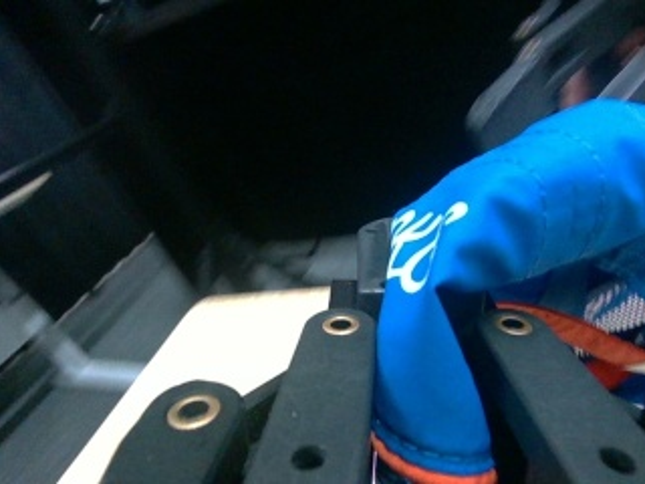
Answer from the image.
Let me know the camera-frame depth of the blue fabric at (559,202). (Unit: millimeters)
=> 67 millimeters
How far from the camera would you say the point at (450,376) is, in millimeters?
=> 66 millimeters
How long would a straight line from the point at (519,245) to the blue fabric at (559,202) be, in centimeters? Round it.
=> 1 centimeter
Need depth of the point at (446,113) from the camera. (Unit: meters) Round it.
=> 1.11 meters
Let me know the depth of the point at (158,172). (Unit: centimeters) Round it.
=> 142 centimeters
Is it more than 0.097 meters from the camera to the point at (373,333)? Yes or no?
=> no
